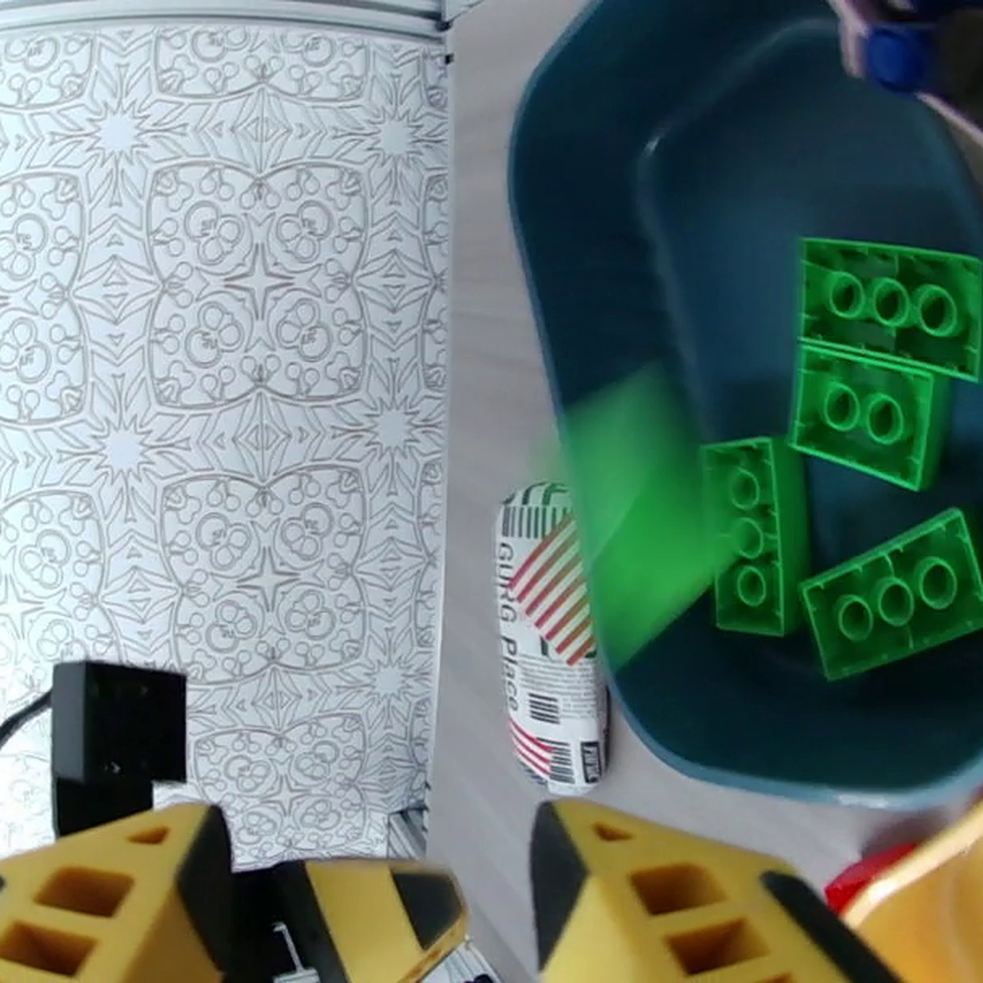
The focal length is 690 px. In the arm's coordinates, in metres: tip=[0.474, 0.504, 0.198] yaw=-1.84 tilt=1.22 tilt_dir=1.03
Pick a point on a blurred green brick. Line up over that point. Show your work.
Blurred green brick: at (629, 516)
Where the gripper would land: (909, 629)
Error right in the picture ≈ -0.106 m
Error up in the picture ≈ 0.011 m
Picture right, in the arm's axes = (cos(yaw), sin(yaw)) = (cos(-1.84), sin(-1.84)) = (-0.266, -0.964)
Picture up, in the arm's axes = (-sin(yaw), cos(yaw)) = (0.964, -0.266)
Move = error right × picture right + error up × picture up = -0.106 × (-0.266, -0.964) + 0.011 × (0.964, -0.266) = (0.039, 0.099) m
Goal = tip + move = (0.474, 0.504) + (0.039, 0.099) = (0.513, 0.603) m
Length of the move = √(0.039² + 0.099²) = 0.106 m
Lined up to begin with (within 0.02 m)? 0.106 ≥ 0.02, so no
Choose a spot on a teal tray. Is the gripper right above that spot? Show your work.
Teal tray: at (576, 196)
Where the gripper would land: (909, 629)
Error right in the picture ≈ -0.144 m
Error up in the picture ≈ 0.128 m
Picture right, in the arm's axes = (cos(yaw), sin(yaw)) = (cos(-1.84), sin(-1.84)) = (-0.266, -0.964)
Picture up, in the arm's axes = (-sin(yaw), cos(yaw)) = (0.964, -0.266)
Move = error right × picture right + error up × picture up = -0.144 × (-0.266, -0.964) + 0.128 × (0.964, -0.266) = (0.162, 0.105) m
Goal = tip + move = (0.474, 0.504) + (0.162, 0.105) = (0.636, 0.609) m
Length of the move = √(0.162² + 0.105²) = 0.193 m
Lined up (within 0.02 m)? 0.193 ≥ 0.02, so no
